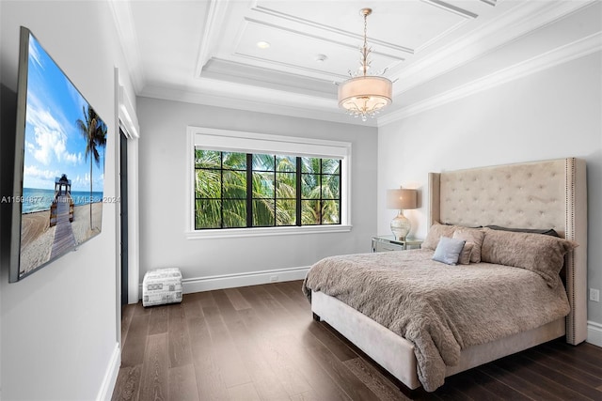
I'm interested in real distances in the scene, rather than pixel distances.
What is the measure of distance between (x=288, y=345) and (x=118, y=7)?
2936 millimetres

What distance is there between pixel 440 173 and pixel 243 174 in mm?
2726

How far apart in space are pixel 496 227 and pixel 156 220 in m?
3.94

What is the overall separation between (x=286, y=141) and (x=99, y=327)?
11.2 ft

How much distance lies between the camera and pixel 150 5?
2277 mm

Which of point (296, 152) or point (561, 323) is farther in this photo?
point (296, 152)

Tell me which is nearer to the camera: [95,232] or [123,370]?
[95,232]

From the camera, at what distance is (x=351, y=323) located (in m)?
2.60

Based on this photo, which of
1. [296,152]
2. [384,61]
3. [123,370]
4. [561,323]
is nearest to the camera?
[123,370]

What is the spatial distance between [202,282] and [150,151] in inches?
70.9

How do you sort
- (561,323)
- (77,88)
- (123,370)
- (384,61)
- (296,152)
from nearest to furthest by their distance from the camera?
1. (77,88)
2. (123,370)
3. (561,323)
4. (384,61)
5. (296,152)

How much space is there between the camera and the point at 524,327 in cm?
238

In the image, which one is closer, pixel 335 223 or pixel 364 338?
pixel 364 338

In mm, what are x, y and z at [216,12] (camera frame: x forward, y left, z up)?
(2395, 639, 1428)

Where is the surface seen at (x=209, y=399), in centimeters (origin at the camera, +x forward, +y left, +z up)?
(200, 58, -127)

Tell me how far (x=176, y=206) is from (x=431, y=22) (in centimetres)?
344

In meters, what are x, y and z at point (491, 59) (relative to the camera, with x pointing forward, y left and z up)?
(3.14, -1.89, 1.40)

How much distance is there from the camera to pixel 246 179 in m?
4.61

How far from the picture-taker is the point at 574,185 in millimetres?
2721

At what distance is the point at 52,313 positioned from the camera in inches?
45.5

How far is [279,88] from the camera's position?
403 cm

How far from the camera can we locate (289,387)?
2.13 metres

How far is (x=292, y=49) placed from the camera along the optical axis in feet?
10.5
